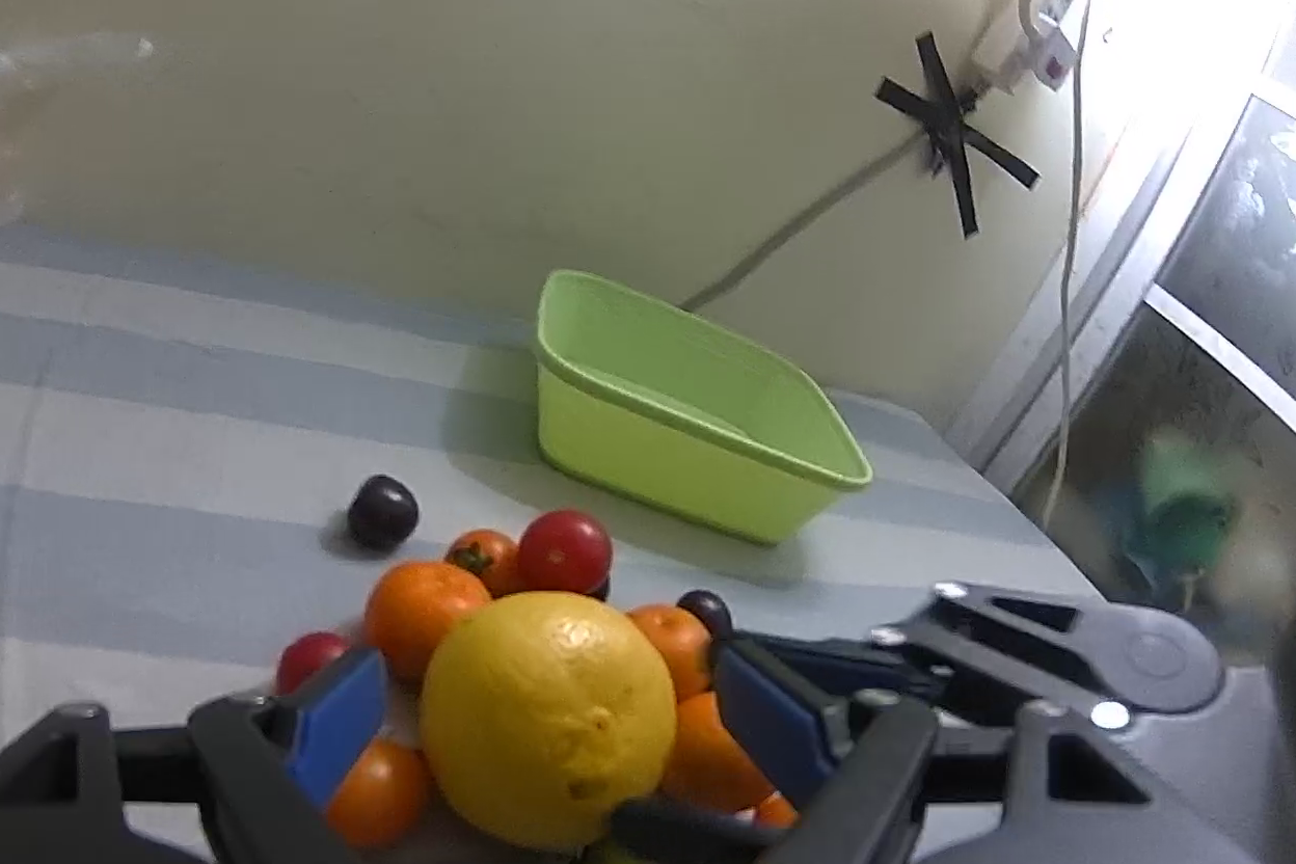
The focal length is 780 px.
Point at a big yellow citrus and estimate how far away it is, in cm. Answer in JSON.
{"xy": [546, 714], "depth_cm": 16.4}
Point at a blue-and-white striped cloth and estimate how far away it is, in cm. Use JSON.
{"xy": [27, 475], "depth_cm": 21.4}
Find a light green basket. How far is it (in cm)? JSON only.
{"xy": [708, 433], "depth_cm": 31.1}
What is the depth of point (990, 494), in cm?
60.1
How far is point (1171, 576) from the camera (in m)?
0.584
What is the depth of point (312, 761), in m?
0.099
